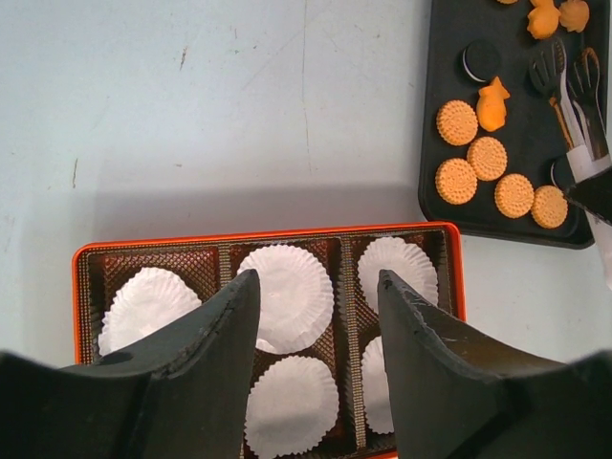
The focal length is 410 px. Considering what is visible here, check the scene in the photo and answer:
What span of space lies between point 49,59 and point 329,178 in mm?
263

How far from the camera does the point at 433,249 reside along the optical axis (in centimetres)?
39.6

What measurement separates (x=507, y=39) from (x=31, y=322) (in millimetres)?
563

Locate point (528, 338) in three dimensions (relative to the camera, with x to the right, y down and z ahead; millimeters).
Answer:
(251, 122, 450)

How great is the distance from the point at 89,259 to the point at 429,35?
39.0 cm

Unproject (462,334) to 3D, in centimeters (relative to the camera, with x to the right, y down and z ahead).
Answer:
(3.3, 2.2, 8.6)

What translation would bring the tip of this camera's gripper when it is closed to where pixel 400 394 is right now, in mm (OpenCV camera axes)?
(20, 24, -46)

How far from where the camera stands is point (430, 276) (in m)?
0.40

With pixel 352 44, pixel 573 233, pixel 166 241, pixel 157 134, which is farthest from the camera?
pixel 573 233

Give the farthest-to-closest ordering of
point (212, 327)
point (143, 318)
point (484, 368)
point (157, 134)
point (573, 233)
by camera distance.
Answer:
point (573, 233)
point (157, 134)
point (143, 318)
point (212, 327)
point (484, 368)

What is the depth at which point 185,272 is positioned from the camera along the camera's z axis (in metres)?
0.36

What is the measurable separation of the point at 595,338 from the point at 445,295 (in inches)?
9.35

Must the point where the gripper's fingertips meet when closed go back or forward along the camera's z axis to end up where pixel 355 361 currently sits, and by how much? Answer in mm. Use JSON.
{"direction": "forward", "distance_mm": 203}

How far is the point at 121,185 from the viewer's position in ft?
1.18

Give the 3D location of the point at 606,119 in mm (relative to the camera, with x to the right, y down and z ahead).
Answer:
(360, -132, 473)

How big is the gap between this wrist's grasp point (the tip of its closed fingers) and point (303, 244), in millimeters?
227

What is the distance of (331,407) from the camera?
0.37 metres

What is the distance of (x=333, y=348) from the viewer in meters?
0.38

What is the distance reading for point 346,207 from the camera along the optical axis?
0.41 meters

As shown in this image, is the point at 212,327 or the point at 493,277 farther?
the point at 493,277

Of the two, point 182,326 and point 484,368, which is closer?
point 484,368

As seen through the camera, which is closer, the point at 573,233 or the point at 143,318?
the point at 143,318

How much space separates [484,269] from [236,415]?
1.303 ft

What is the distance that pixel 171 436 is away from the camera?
6.4cm

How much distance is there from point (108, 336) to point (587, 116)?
47.7 centimetres

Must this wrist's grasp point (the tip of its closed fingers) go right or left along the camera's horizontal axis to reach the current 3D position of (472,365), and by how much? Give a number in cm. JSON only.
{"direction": "right", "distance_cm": 2.2}

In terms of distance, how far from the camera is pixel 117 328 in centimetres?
33.9
